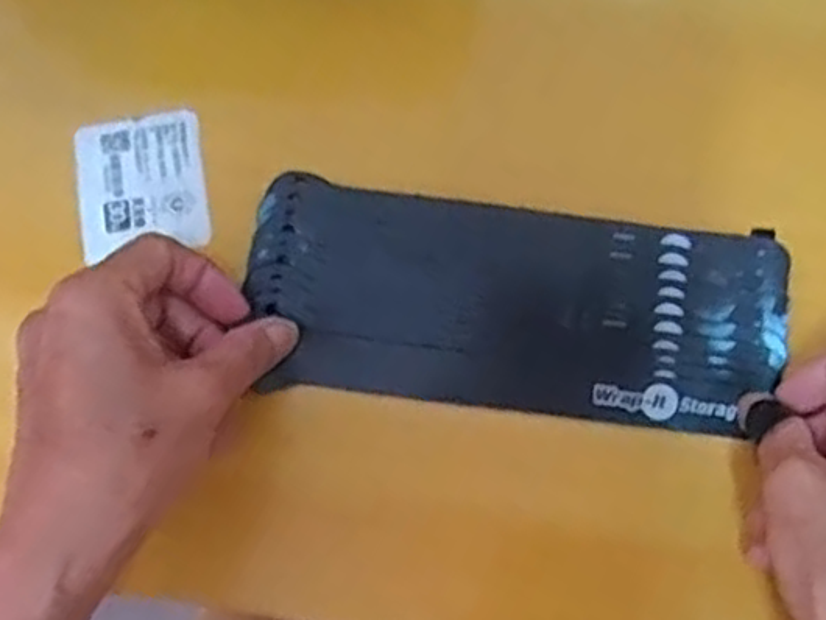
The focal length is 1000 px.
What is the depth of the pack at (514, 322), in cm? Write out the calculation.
Edges: (242, 280), (787, 333)
True size ≈ 20.7 cm
Size in pixels = √((787 - 242)² + (333 - 280)²) = 548 px
Distance from the camera = focal length · true size / size in pixels = 1000 · 20.7 / 548 = 37.8 cm
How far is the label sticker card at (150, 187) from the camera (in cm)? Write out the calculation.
Edges: (175, 110), (192, 248)
True size ≈ 5.5 cm
Size in pixels = √((192 - 175)² + (248 - 110)²) = 139 px
Distance from the camera = focal length · true size / size in pixels = 1000 · 5.5 / 139 = 39.6 cm
